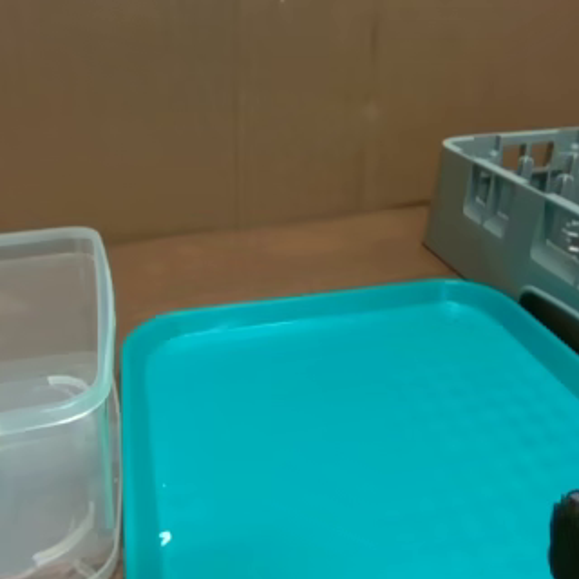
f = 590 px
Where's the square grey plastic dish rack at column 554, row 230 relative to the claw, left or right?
right
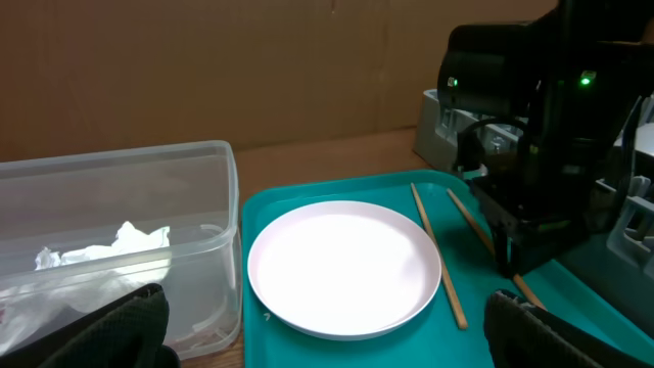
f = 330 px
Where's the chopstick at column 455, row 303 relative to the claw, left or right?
right
